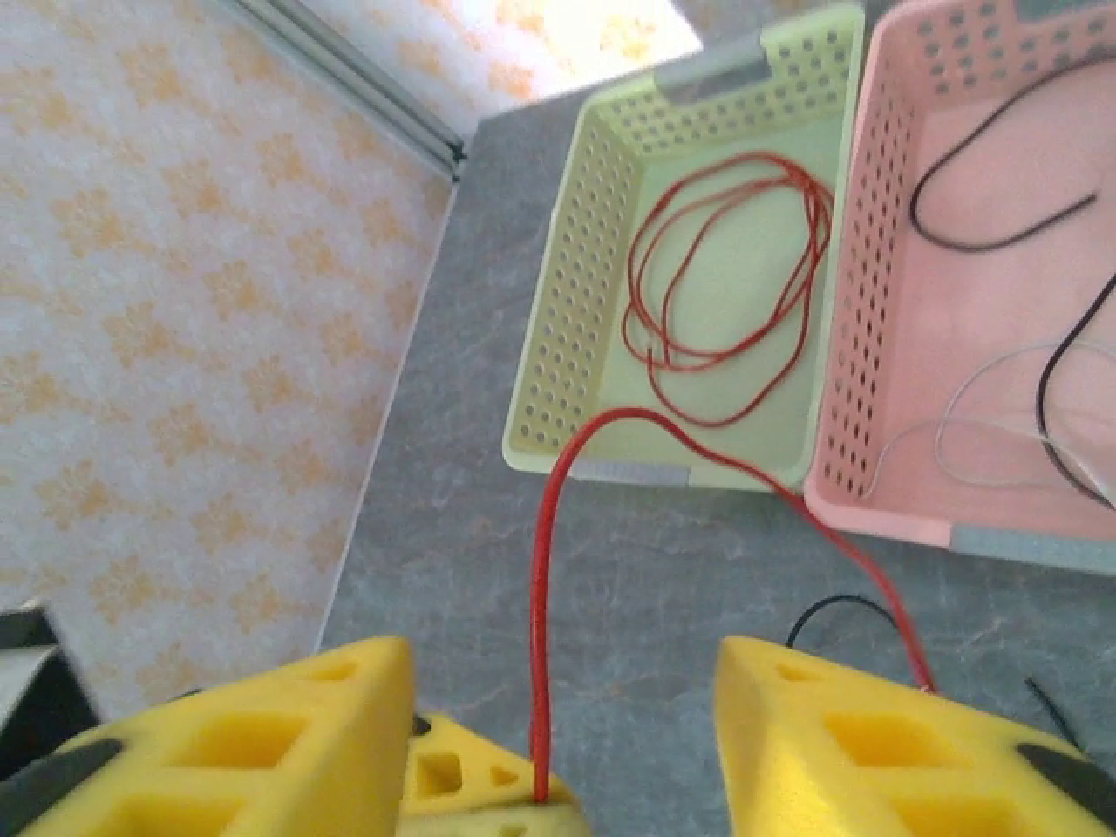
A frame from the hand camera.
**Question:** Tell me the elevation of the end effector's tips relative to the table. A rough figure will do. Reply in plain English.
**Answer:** The tips are 32cm up.

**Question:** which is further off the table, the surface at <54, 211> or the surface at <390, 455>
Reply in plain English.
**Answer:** The surface at <54, 211> is higher.

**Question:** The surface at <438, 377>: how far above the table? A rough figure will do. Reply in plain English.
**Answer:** It's 0cm up.

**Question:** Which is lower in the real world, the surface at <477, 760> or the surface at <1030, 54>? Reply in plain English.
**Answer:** The surface at <1030, 54> is lower.

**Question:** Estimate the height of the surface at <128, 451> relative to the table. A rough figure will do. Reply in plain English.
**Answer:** It's 19cm up.

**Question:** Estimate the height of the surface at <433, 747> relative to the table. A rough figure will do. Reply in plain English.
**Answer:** Its height is 29cm.

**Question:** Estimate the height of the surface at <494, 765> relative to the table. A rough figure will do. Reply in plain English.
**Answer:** It's 28cm up.

